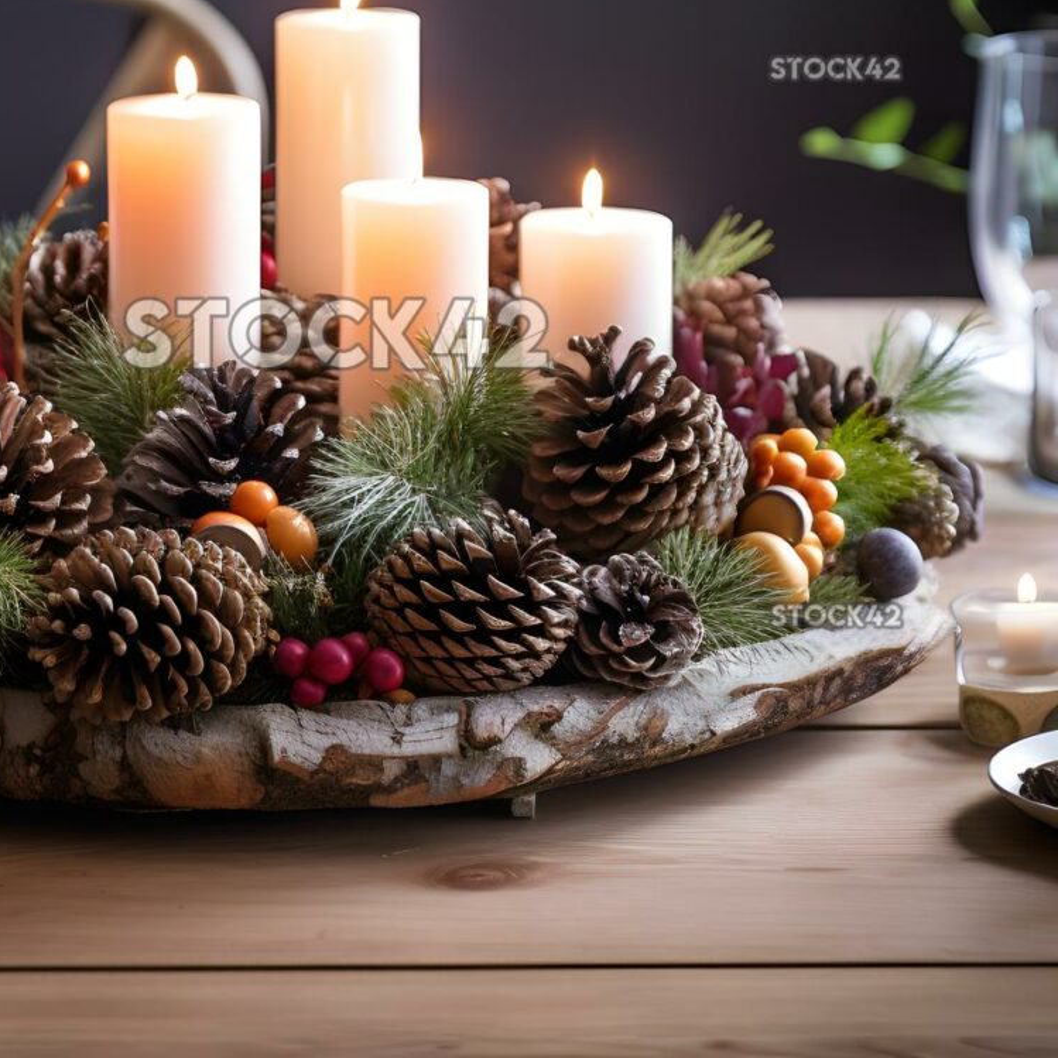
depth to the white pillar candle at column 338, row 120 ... 150 cm
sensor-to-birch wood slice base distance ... 122 cm
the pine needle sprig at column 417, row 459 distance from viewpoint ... 133 cm
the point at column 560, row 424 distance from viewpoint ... 134 cm
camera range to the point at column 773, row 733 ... 131 cm
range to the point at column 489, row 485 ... 138 cm
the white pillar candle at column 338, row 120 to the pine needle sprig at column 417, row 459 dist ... 24 cm
